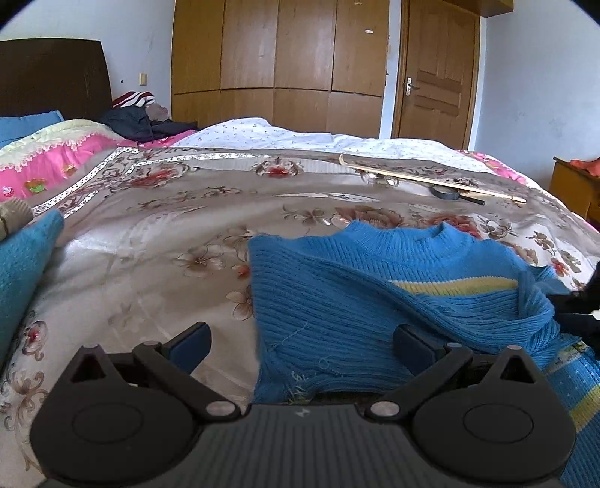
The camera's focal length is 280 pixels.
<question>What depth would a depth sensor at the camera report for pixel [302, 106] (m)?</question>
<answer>1.889 m</answer>
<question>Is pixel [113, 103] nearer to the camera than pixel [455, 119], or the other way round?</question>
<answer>Pixel [113, 103]</answer>
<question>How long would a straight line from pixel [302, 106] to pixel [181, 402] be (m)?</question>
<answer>2.189 m</answer>
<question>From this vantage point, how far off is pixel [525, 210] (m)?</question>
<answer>0.428 m</answer>
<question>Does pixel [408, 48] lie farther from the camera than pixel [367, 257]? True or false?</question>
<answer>True</answer>
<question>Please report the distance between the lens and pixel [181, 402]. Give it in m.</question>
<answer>0.058 m</answer>
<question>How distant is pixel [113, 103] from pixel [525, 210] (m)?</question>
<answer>1.735 m</answer>
